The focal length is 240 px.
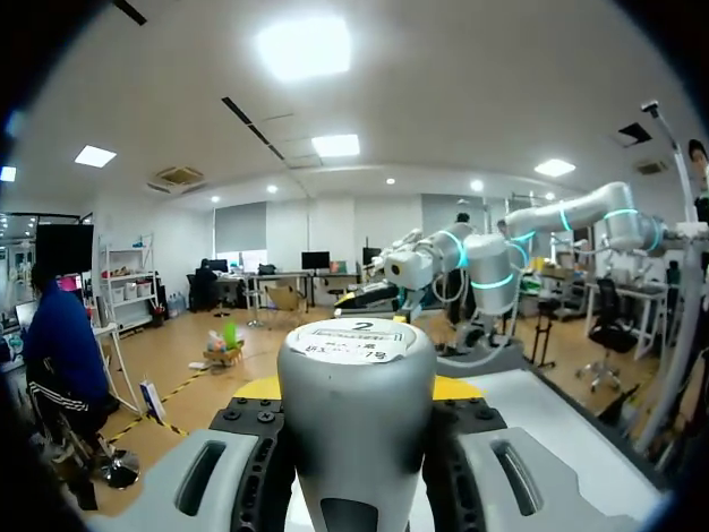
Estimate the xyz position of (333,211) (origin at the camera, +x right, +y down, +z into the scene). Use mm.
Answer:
(-458, -1197, 5124)

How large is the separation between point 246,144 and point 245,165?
31.25 inches

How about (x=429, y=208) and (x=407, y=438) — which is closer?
(x=407, y=438)

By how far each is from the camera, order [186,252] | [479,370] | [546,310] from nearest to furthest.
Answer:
[479,370], [546,310], [186,252]

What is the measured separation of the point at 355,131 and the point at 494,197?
3926mm

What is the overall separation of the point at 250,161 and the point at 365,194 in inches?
104.07

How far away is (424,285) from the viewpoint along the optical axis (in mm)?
465

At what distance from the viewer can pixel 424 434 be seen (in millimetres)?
65

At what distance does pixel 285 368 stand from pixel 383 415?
33mm

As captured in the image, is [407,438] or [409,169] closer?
[407,438]

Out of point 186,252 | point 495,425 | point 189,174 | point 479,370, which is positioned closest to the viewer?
point 495,425

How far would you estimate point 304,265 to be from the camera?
4854 millimetres

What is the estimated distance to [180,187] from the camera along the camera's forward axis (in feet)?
11.476

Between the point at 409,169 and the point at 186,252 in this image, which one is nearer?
the point at 409,169

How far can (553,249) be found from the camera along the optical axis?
3816 millimetres

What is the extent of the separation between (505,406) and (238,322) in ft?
14.032

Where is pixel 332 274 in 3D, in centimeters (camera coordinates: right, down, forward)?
(-44.3, 17.0, 480.2)

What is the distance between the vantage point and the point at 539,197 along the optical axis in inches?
149.26

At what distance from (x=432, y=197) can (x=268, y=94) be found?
4.134 meters

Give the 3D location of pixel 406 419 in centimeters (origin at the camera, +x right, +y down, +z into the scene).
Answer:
(1.5, 4.6, 6.0)

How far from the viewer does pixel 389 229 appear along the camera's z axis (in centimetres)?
508.2

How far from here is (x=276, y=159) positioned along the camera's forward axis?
10.787 ft

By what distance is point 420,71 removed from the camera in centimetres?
149.3
